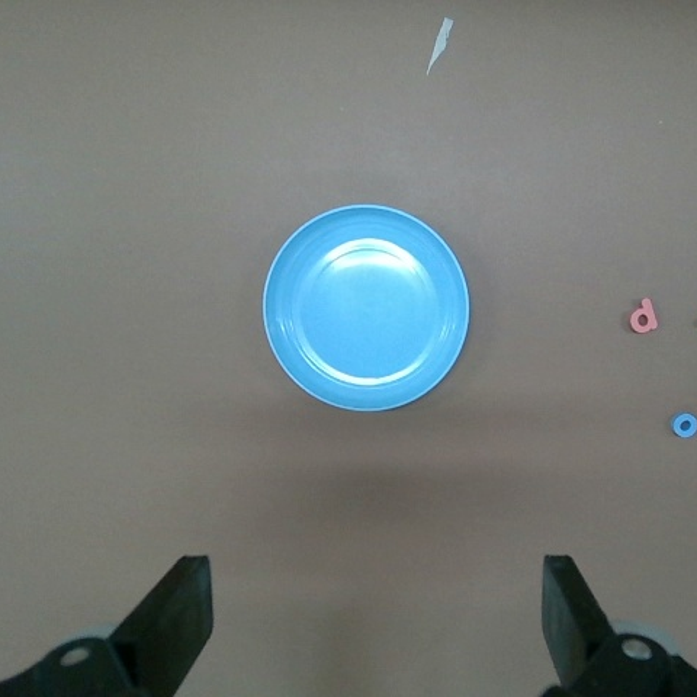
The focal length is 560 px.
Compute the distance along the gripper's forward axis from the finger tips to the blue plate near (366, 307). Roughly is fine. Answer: 40 cm
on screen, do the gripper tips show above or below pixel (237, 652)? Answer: Above
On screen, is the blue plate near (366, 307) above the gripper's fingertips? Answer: Yes
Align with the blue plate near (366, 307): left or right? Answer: Left
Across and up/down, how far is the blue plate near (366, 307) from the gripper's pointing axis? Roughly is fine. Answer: Left: 4 cm / up: 7 cm
